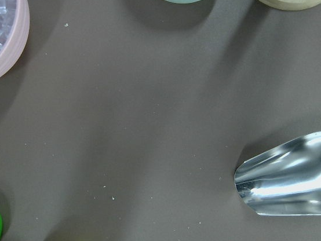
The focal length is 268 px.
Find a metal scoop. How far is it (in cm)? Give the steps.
Pixel: (283, 175)
Endpoints: (277, 146), (277, 215)
Size in the image = 215 - 146 = 69 px
Physical size ≈ 8.6 cm
Distance = focal length * physical size / size in the image = 268 * 8.6 / 69 = 33.4 cm
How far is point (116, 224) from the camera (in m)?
0.356
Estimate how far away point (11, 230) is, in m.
0.363
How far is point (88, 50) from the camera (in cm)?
37.2
